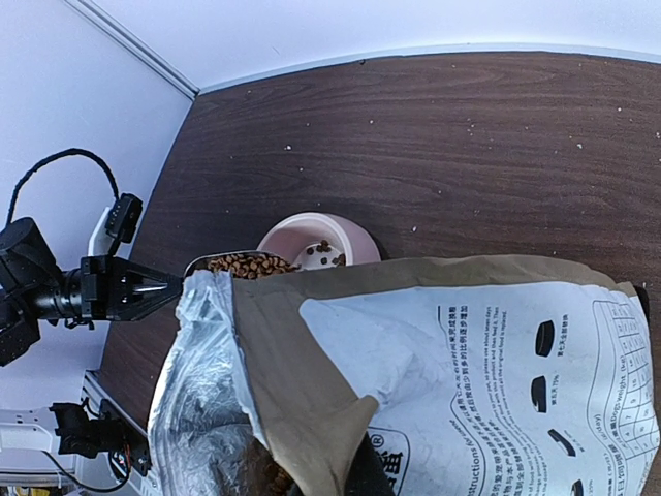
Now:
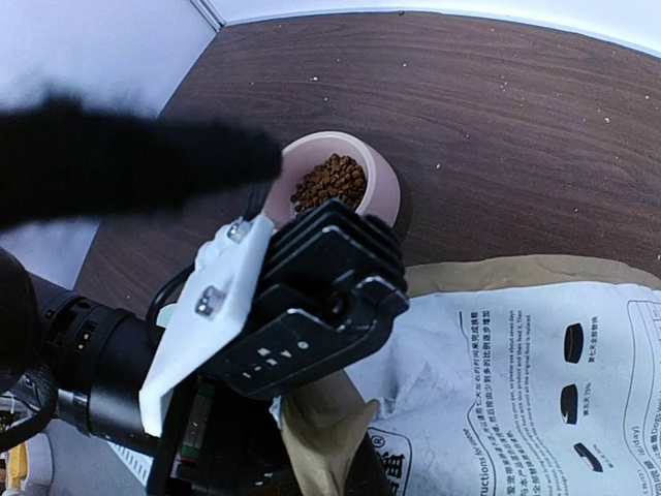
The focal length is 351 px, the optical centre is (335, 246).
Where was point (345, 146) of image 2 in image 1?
[322, 227]
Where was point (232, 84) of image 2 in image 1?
[214, 159]
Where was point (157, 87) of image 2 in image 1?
[145, 163]
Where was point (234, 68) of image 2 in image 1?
[213, 142]
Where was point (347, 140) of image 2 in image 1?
[322, 220]
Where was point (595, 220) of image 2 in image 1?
[574, 260]
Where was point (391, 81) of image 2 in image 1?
[361, 141]
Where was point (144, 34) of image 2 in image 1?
[122, 117]
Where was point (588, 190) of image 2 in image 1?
[565, 229]
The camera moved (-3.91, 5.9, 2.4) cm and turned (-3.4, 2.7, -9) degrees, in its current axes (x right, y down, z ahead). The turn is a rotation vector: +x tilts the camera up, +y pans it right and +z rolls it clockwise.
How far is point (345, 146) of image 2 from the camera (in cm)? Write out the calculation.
In image 1: (322, 227)
Lens distortion: small
Without the rotation = (322, 227) rotated by (3.4, -2.7, 9) degrees = (310, 203)
Disparity in y = 203 − 146 = 57 px
Pixels from centre = 203 − 246 = -43 px
Depth = (focal length × move down − pixels from centre × move ahead) / disparity = (351 × 5.9 − (-43) × 2.4) / 57 = (2070.9 − (-103.2)) / 57 = 2174.1 / 57 = 38.1 cm
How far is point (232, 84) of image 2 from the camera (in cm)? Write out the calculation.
In image 1: (214, 159)
Lens distortion: too large to triangulate
Depth ≈ 57.2 cm
